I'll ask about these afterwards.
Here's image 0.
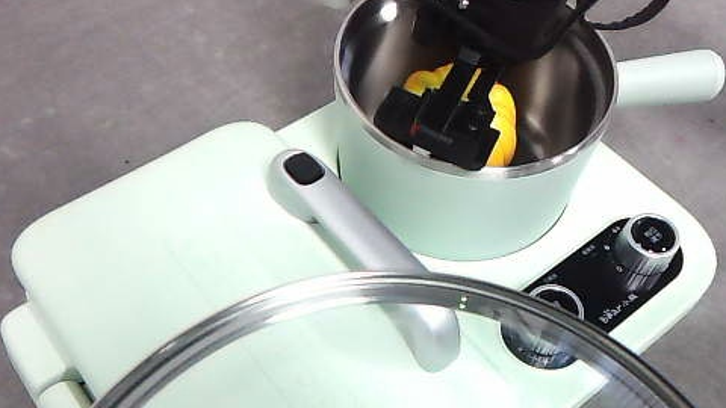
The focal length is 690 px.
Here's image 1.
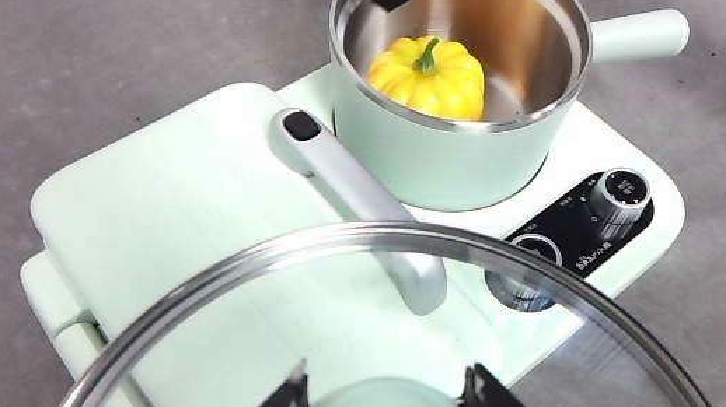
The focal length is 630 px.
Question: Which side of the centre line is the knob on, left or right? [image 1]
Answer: right

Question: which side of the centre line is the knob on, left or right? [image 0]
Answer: right

